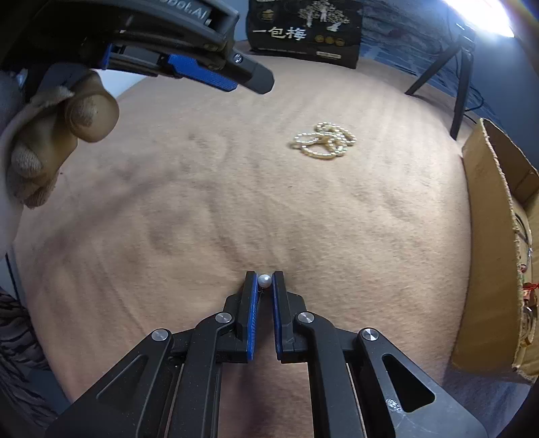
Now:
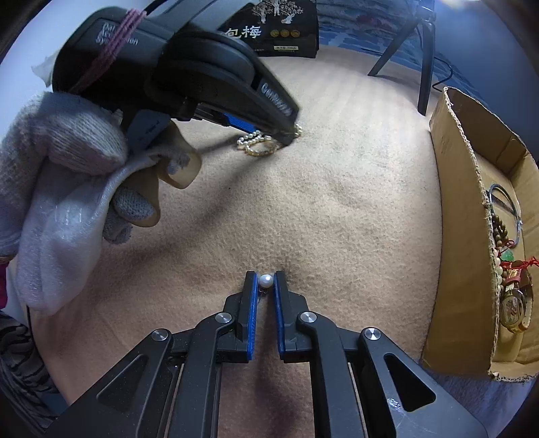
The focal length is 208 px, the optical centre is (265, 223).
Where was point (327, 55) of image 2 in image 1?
[367, 68]
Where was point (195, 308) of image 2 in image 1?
hidden
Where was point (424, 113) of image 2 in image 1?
[456, 138]
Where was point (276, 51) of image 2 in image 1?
[318, 56]
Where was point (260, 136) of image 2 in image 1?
[318, 139]
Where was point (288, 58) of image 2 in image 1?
[330, 65]
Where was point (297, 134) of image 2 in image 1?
[352, 142]
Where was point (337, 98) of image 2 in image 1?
[383, 113]
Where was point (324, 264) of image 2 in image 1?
[381, 270]
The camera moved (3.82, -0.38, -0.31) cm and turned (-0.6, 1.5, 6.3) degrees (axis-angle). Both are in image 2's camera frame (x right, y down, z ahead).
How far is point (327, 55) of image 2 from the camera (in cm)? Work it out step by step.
Match in image 1: (367, 68)
Lens distortion: too large to triangulate
Depth ≈ 29.8 cm
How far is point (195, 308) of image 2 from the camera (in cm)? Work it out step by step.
Match in image 1: hidden, so can't triangulate
Depth ≈ 11.7 cm
